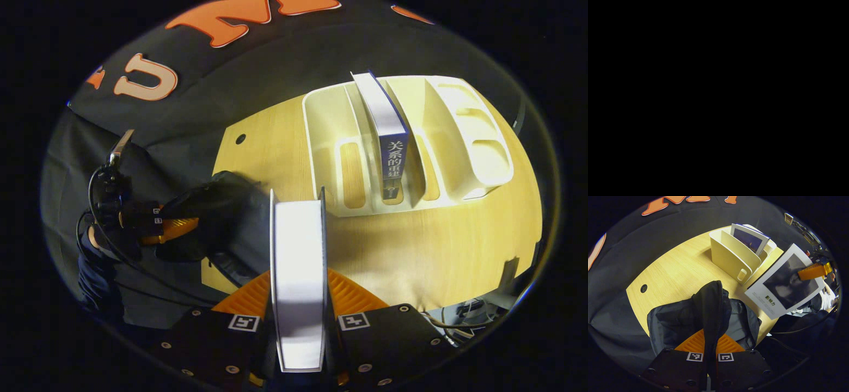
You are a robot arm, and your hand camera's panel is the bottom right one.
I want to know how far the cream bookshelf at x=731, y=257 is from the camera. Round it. 28cm
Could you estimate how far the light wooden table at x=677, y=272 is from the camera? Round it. 39cm
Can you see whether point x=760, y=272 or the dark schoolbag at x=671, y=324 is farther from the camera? point x=760, y=272
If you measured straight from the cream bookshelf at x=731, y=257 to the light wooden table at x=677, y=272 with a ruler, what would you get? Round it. 28cm
